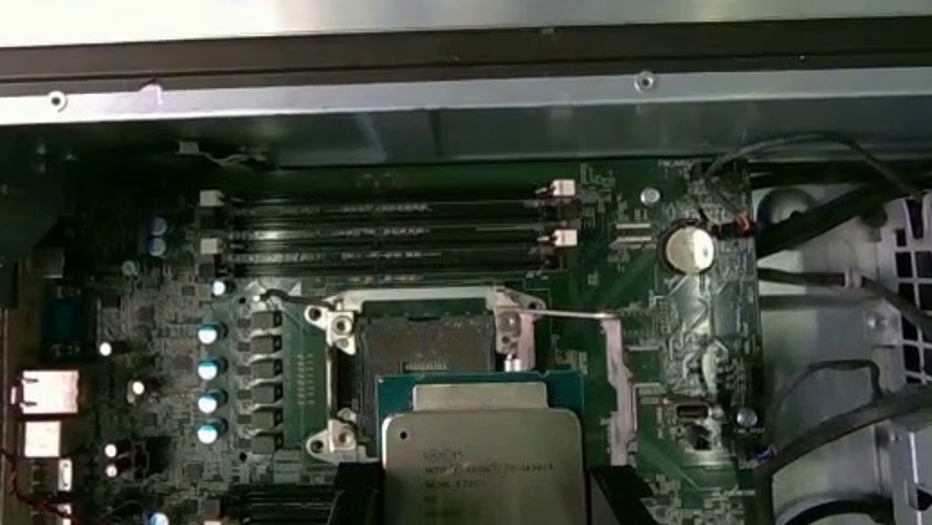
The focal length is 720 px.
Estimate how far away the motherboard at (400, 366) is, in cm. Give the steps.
True size ≈ 28.4 cm
Edges: (91, 366), (761, 366)
Size in the image = 761 − 91 = 670 px
Distance = focal length × true size / size in the image = 720 × 28.4 / 670 = 30.5 cm
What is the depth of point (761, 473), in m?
0.283
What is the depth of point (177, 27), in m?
0.344
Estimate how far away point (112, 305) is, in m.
0.311
